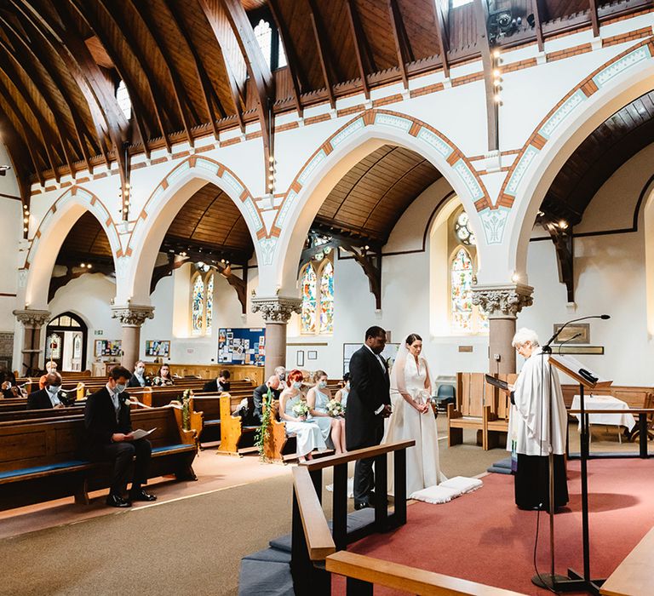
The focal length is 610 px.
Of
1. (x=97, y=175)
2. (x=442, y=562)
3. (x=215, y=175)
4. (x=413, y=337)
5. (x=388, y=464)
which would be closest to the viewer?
(x=442, y=562)

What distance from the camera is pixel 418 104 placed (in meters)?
10.1

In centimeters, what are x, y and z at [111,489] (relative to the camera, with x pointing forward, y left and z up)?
(585, 206, -184)

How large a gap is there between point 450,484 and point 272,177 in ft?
24.8

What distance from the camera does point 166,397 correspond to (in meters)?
9.89

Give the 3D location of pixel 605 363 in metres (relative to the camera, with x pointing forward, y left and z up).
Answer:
(13.21, -6.01, -1.41)

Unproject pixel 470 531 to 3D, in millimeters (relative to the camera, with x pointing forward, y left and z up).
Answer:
(4320, -1015, -1653)

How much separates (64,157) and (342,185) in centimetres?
745

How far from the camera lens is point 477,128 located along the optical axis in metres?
9.49

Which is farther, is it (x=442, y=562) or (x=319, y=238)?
(x=319, y=238)

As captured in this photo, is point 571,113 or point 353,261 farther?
point 353,261

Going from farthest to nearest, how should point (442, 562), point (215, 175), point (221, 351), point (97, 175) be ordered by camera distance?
point (221, 351) → point (97, 175) → point (215, 175) → point (442, 562)

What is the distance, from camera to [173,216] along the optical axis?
45.5ft

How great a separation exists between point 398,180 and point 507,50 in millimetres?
6243

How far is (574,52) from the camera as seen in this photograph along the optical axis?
869 cm

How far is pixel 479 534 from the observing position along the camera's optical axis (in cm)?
426

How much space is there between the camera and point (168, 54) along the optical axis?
12.2m

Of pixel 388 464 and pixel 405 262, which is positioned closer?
pixel 388 464

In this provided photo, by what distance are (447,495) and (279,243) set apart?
23.2ft

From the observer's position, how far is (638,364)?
42.2 feet

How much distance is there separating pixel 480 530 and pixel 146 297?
37.2 ft

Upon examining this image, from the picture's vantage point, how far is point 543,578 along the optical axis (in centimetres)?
334

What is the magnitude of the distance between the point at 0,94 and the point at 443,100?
1255 centimetres
